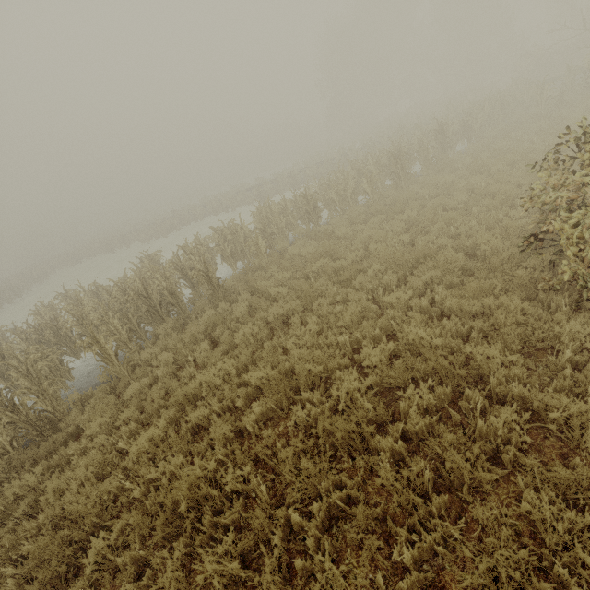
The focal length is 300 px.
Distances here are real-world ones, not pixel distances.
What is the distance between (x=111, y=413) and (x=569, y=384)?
785 centimetres

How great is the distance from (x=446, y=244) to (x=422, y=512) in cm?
644

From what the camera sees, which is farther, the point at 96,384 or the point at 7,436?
the point at 96,384

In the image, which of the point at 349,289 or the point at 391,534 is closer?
the point at 391,534

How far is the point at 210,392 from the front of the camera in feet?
19.5

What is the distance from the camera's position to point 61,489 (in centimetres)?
499

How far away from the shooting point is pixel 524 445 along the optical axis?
3291 mm

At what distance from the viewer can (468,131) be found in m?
16.1

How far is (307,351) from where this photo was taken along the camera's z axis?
226 inches

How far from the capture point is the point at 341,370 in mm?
5305

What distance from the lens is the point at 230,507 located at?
3.96 m

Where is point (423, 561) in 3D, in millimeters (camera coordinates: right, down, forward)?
(1269, 2633, 2910)

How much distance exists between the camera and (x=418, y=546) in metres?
2.82

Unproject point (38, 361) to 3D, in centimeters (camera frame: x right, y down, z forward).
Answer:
(-724, 189, 832)

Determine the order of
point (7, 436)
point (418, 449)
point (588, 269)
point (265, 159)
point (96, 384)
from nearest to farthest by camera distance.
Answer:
point (418, 449)
point (588, 269)
point (7, 436)
point (96, 384)
point (265, 159)

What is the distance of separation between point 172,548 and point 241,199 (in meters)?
27.8

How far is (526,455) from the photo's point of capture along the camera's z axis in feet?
11.0

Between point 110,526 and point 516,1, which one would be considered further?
point 516,1

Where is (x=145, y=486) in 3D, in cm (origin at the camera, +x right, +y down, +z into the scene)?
(-234, 299, 461)

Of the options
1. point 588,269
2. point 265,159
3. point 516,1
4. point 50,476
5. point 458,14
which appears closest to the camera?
point 588,269
